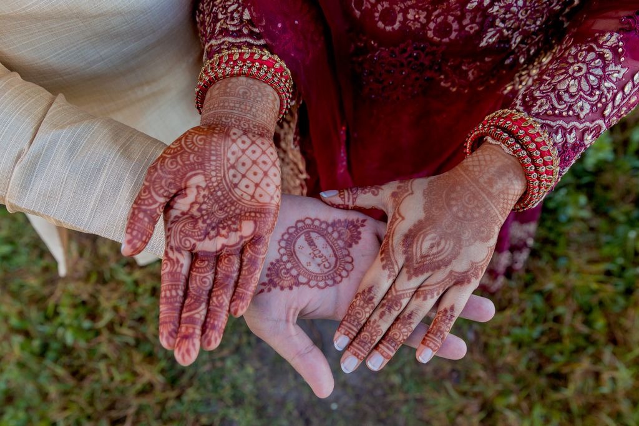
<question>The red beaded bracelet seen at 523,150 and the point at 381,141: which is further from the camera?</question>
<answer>point at 381,141</answer>
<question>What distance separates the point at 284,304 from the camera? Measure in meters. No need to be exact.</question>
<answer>0.46</answer>
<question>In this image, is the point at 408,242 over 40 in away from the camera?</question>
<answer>nope</answer>
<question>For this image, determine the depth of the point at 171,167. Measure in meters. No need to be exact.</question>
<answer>0.41</answer>
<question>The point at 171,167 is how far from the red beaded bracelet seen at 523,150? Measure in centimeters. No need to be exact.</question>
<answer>24</answer>
